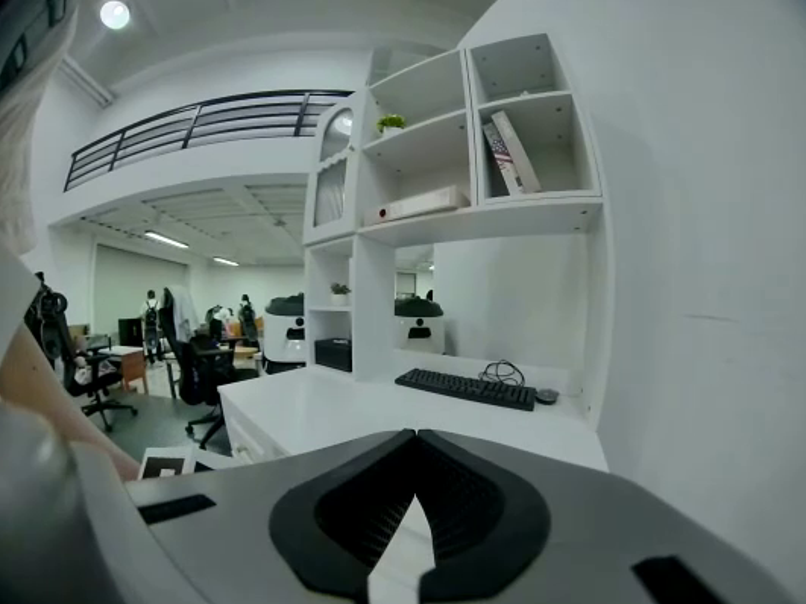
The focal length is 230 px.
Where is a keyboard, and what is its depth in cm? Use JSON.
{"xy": [491, 393], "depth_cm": 64.5}
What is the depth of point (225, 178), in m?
1.815
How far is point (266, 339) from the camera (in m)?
1.283
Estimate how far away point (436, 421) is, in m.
0.528
